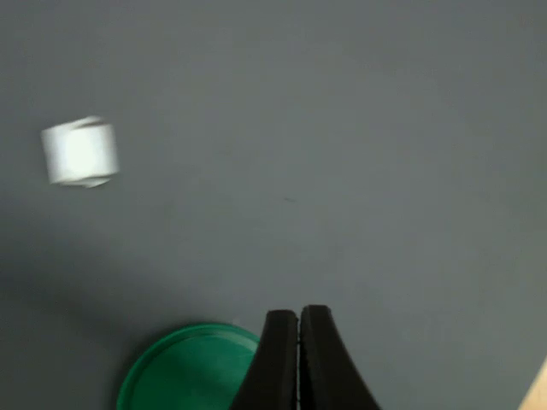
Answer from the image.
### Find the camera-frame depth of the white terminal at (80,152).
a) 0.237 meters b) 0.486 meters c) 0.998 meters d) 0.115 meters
a

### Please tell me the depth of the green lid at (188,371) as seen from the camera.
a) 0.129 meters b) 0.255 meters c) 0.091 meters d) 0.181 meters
b

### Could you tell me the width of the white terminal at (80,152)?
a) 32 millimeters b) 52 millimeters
a

